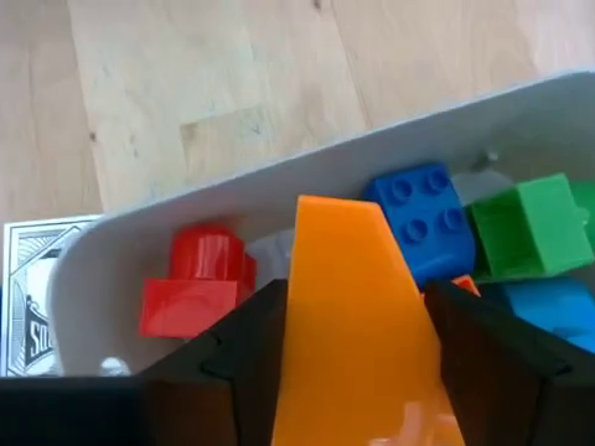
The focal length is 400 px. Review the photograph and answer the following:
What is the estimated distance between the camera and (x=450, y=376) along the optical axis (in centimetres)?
8.7

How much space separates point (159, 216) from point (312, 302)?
0.063 metres

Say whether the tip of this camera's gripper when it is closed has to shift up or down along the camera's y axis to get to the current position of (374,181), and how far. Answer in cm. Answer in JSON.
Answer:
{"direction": "up", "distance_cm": 3.5}

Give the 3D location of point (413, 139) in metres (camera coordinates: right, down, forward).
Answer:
(0.039, -0.028, 0.132)

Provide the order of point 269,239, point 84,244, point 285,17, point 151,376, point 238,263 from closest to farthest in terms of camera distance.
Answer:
point 151,376 → point 84,244 → point 238,263 → point 269,239 → point 285,17

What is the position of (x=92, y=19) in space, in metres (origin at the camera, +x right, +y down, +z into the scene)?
(-0.112, -0.111, 0.223)

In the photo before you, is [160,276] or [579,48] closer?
[160,276]

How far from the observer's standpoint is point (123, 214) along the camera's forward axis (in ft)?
0.396

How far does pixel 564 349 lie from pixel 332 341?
4.5cm

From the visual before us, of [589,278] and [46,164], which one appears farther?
[46,164]

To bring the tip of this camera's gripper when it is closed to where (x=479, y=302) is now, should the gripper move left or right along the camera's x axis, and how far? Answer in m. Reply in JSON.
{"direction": "right", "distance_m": 0.023}

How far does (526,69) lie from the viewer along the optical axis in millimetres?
202

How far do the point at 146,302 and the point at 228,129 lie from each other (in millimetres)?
108

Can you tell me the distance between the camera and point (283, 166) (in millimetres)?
123

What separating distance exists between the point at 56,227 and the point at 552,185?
0.665ft

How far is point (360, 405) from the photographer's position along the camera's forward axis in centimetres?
8.9

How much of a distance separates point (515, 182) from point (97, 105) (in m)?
0.216

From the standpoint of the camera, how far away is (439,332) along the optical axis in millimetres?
92

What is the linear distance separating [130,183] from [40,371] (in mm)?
93

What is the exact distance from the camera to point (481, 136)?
0.148 meters

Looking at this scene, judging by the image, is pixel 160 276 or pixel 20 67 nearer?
pixel 160 276

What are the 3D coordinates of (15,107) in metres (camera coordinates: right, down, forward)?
(-0.149, -0.061, 0.218)

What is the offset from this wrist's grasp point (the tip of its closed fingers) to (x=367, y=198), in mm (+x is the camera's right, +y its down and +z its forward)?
(13, -29, 56)

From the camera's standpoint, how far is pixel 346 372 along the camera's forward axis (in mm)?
90

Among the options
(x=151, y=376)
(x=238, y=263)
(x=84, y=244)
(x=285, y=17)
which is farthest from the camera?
(x=285, y=17)

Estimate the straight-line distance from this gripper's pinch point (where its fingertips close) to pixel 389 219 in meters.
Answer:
0.051

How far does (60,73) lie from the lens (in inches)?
8.65
